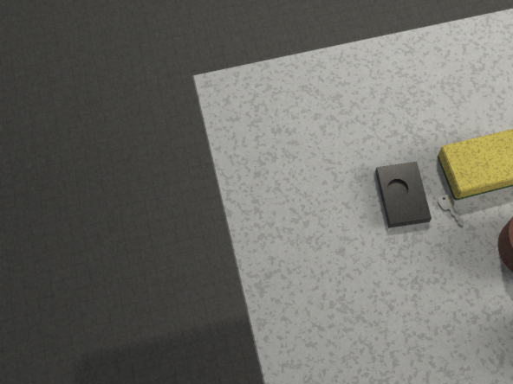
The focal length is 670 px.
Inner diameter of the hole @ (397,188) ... 1 inch
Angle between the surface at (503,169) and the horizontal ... 0°
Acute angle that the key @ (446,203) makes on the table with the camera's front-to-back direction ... 23°
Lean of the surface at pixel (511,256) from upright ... 0°
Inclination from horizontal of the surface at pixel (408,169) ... 0°
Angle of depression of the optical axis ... 66°
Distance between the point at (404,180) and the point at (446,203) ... 3 inches
